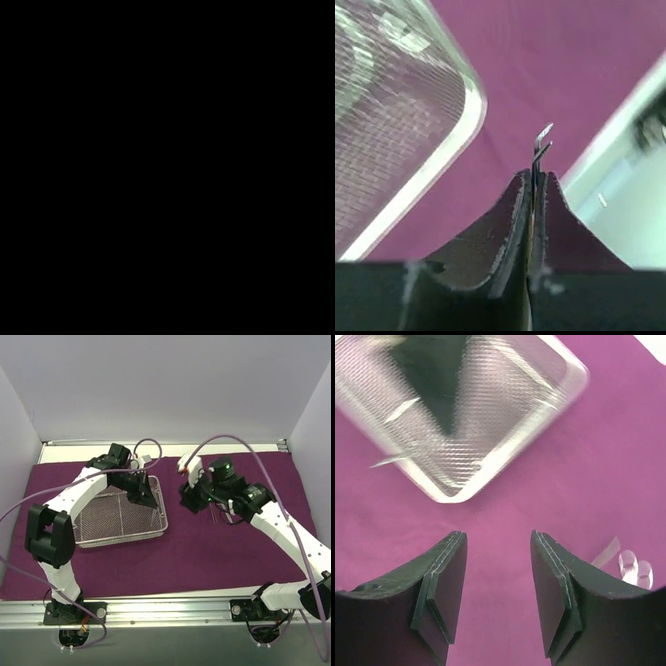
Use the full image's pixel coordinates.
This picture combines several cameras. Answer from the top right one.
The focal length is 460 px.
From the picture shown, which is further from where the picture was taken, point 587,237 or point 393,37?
point 393,37

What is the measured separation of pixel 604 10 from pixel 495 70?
0.13m

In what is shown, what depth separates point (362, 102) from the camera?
0.27 meters

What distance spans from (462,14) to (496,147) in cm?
11.6

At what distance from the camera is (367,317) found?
3.3cm

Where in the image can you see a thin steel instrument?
(540, 143)

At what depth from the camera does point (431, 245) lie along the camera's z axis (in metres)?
0.37

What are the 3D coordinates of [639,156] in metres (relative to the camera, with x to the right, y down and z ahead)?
(0.177, -0.011, 0.574)

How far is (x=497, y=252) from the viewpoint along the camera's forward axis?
0.08m

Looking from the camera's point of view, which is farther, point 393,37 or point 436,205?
point 436,205

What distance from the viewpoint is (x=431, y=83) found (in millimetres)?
248

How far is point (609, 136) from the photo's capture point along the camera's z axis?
49.2 centimetres

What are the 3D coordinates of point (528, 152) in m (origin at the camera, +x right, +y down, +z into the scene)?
(0.024, -0.011, 0.403)

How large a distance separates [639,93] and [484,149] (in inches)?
8.86

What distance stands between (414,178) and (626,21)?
27.9 centimetres

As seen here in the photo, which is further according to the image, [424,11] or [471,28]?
[471,28]

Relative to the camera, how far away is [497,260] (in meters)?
0.08

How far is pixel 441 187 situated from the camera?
13.76 inches
